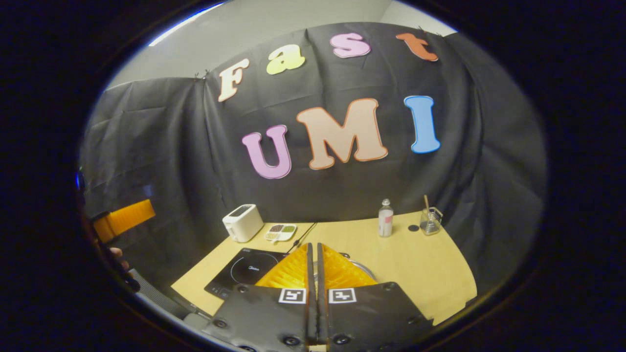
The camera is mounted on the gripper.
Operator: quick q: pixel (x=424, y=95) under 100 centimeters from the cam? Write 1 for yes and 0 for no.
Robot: 1
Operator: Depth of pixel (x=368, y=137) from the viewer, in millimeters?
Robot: Its depth is about 638 millimeters.
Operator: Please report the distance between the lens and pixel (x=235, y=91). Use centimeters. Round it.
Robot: Approximately 70 centimeters.
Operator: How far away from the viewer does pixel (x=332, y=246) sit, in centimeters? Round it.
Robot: Maybe 60 centimeters.
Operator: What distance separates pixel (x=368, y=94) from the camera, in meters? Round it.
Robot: Roughly 0.57 meters.
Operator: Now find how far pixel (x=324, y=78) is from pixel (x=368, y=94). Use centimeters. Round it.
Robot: Roughly 22 centimeters.
